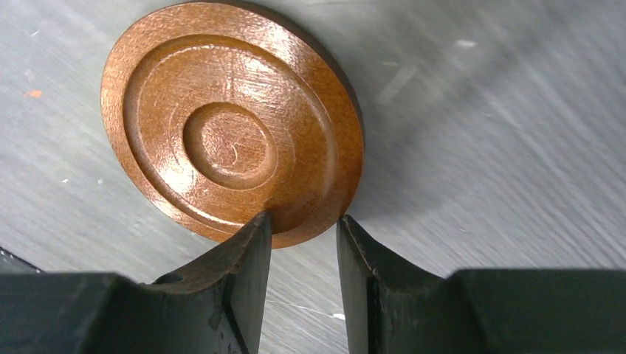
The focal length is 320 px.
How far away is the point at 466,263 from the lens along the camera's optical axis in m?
0.16

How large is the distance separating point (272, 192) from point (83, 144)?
10.0 cm

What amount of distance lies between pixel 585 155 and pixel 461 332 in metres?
0.12

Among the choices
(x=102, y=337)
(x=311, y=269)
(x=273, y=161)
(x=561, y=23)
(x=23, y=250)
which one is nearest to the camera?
(x=102, y=337)

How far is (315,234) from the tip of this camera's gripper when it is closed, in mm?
10

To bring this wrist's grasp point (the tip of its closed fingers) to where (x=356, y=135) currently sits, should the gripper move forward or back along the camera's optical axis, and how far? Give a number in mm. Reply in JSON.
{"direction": "back", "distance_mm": 29}

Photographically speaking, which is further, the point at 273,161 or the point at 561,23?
the point at 273,161

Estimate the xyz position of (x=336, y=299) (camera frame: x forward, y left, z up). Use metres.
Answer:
(0.190, -0.017, -0.071)

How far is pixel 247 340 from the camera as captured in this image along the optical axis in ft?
0.29

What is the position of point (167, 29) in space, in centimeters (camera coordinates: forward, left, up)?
(11.2, 5.0, 5.4)

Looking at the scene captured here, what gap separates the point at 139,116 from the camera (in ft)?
0.44

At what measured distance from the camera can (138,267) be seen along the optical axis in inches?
8.24

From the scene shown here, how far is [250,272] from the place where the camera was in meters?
0.09

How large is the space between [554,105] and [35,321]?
0.14m

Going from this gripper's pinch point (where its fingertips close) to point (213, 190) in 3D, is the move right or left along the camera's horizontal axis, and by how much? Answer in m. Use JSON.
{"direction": "left", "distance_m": 0.041}

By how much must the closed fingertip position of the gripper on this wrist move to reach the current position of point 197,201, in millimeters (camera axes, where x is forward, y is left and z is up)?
(4, 51, 8)

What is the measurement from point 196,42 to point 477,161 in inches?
4.54

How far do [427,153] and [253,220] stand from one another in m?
0.07

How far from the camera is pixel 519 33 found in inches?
3.89

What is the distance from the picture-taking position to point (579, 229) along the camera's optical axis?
0.438ft

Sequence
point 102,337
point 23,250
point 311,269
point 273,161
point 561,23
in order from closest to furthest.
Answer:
point 102,337 → point 561,23 → point 273,161 → point 311,269 → point 23,250

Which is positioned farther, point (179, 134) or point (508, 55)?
point (179, 134)

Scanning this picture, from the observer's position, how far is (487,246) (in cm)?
14.8

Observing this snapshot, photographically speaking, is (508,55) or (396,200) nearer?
(508,55)

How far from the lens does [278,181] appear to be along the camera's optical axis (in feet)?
0.46

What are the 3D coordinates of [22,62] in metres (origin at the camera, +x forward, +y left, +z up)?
(0.138, 0.125, 0.052)

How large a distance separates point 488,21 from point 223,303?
110 mm
